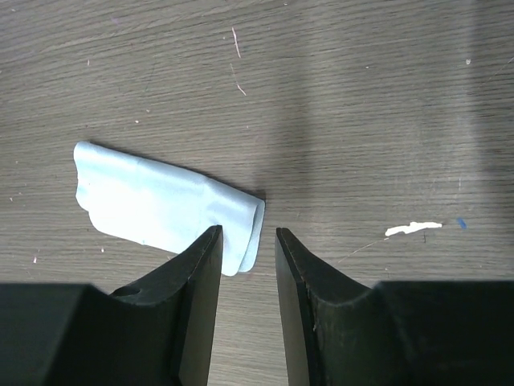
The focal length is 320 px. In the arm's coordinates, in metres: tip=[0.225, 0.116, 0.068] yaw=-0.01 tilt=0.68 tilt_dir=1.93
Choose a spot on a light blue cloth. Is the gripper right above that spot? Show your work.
Light blue cloth: pixel (140, 200)
Going straight down, the gripper lands at: (275, 202)
Gap right in the image ≈ -0.099 m
Gap up in the image ≈ -0.005 m
Image right, in the arm's axes = (cos(yaw), sin(yaw)) = (cos(-0.01), sin(-0.01)) = (1.000, -0.010)
Image up, in the arm's axes = (-sin(yaw), cos(yaw)) = (0.010, 1.000)
Move = gap right × image right + gap up × image up = -0.099 × (1.000, -0.010) + (-0.005) × (0.010, 1.000) = (-0.099, -0.004) m
Goal = tip + move = (0.225, 0.116) + (-0.099, -0.004) = (0.126, 0.112) m
Length of the move = √((-0.099)² + (-0.004)²) = 0.099 m
Lined up (within 0.02 m)? 0.099 ≥ 0.02, so no
